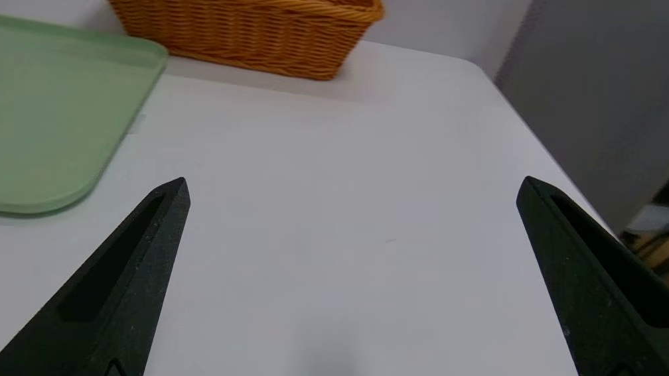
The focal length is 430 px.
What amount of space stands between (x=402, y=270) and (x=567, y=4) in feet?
1.824

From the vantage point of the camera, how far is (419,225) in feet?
1.040

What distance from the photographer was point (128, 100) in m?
0.362

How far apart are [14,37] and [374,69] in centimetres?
38.3

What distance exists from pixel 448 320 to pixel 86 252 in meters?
0.211

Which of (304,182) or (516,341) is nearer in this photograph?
(516,341)

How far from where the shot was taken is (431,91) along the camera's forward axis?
52.9 centimetres

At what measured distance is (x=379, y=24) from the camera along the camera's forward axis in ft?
2.024

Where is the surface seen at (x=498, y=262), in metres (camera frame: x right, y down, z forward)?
(0.114, 0.053, 0.304)

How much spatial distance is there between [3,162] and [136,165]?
0.267 feet

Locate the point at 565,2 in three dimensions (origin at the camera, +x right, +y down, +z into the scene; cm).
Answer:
(32.6, -26.2, 63.5)

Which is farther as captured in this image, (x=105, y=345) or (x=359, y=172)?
(x=359, y=172)

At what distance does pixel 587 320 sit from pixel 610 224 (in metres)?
0.944

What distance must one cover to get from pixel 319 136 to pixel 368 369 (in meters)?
0.222

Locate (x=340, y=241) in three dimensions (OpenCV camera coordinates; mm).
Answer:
(4, 35, 285)

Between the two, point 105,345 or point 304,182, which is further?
point 304,182

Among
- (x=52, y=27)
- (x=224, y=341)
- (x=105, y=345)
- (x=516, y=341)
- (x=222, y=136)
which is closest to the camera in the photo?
(x=105, y=345)

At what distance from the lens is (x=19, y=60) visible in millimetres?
376

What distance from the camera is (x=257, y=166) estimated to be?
0.331m

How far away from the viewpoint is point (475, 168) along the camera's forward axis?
1.318 feet

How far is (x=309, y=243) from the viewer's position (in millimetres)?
277

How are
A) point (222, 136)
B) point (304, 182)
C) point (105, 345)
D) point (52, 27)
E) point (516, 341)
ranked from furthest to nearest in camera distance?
point (52, 27), point (222, 136), point (304, 182), point (516, 341), point (105, 345)

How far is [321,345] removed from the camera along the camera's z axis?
21.9cm
